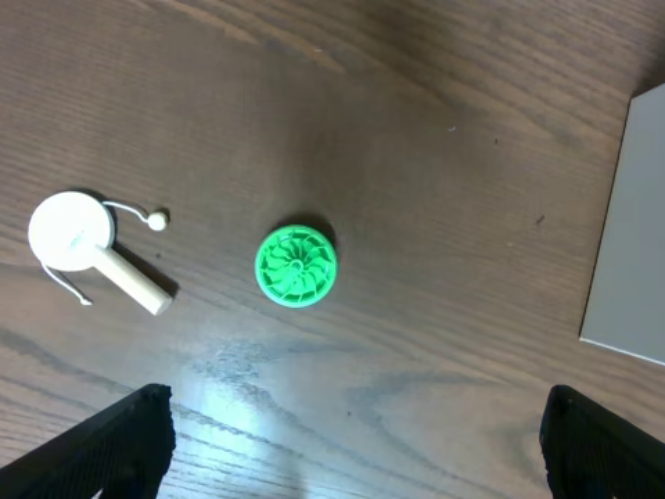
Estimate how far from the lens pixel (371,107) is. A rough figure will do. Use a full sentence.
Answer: The distance between the camera and pixel (371,107) comes out to 12 inches.
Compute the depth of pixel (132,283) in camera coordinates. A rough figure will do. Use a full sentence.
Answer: From where the picture was taken, pixel (132,283) is about 11 inches away.
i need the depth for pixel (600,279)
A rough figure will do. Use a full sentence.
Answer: Along the camera's viewing axis, pixel (600,279) is 13 inches out.
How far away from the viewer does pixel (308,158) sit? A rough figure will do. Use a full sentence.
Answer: The estimated depth of pixel (308,158) from the camera is 12 inches.
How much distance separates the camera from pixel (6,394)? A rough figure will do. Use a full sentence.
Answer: The camera is separated from pixel (6,394) by 12 inches.
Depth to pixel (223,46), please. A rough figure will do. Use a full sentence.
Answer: The z-distance from the camera to pixel (223,46) is 12 inches.
